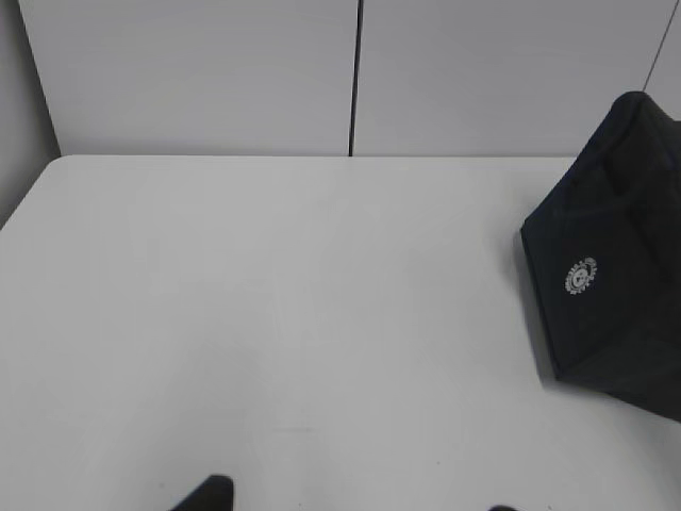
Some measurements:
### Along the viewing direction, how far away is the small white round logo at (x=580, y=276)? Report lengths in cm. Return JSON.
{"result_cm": 40.5}

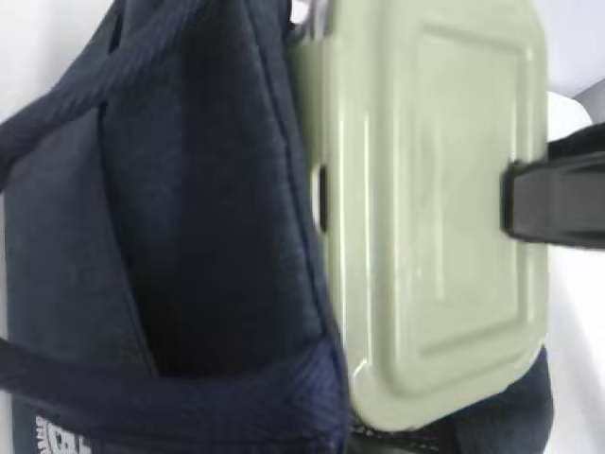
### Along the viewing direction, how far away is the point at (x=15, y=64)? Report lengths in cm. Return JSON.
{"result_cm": 30.0}

